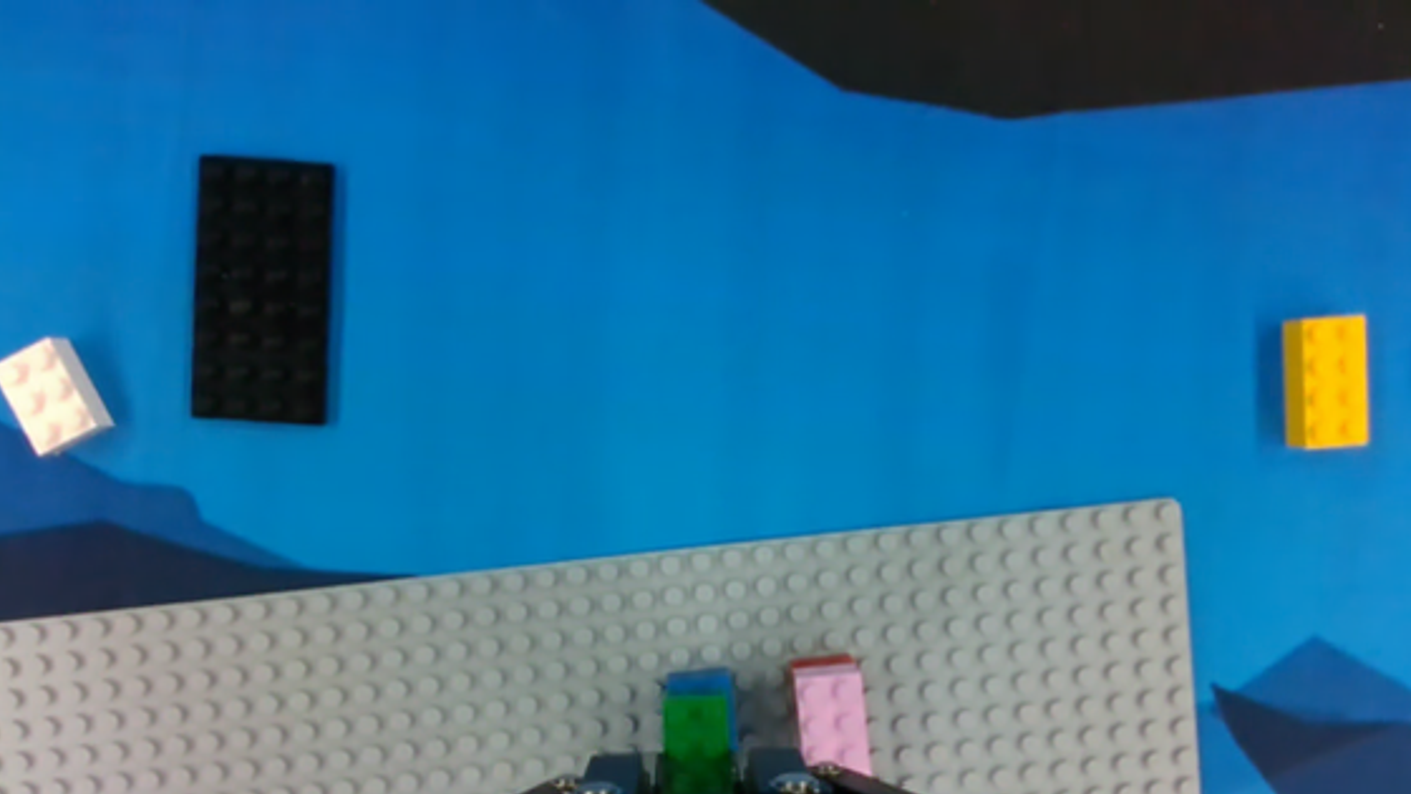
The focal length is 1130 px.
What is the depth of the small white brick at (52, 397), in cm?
26.7
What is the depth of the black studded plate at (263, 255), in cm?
27.8
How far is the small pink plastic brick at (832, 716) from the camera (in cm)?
27.8
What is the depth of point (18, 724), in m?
0.289
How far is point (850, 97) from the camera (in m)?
0.287
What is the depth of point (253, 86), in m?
0.282
